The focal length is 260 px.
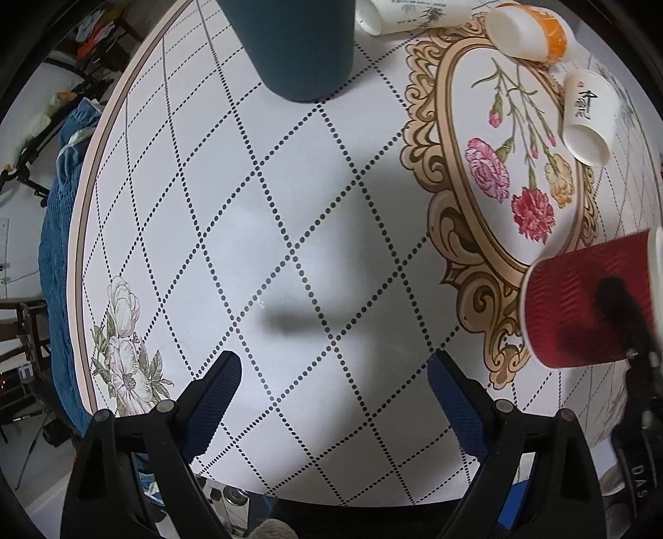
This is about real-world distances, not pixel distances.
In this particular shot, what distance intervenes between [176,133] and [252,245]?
4.91 inches

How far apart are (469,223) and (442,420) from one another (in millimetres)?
144

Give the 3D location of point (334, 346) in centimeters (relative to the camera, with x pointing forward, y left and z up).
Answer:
(15.7, -0.2, -4.3)

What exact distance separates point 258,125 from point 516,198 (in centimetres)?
19.3

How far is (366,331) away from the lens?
15.5 centimetres

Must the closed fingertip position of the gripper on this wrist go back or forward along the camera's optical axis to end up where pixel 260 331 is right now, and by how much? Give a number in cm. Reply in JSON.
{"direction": "forward", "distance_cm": 2.9}

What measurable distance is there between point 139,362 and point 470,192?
302 millimetres

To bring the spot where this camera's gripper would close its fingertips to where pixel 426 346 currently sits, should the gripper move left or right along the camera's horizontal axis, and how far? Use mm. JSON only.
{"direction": "right", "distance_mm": 62}

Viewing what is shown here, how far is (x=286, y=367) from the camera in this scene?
16.0cm

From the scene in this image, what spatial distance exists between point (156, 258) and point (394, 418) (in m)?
0.216

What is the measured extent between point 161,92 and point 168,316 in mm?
220

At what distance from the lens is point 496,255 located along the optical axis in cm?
14.5

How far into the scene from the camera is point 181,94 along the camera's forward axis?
15.6 centimetres

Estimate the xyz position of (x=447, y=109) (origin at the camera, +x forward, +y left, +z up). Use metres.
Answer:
(0.140, -0.085, 0.123)

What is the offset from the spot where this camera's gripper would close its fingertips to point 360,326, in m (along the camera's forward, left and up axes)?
(0.024, -0.018, 0.005)

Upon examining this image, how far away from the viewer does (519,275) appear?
14.4 cm

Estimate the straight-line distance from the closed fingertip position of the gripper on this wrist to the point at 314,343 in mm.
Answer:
30

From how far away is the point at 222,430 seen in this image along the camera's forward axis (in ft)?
0.543

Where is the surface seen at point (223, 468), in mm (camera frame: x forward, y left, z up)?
(170, 100, -177)

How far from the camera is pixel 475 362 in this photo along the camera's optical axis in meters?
0.150

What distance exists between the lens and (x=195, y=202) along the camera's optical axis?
0.522ft

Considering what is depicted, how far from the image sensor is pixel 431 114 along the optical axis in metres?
0.142
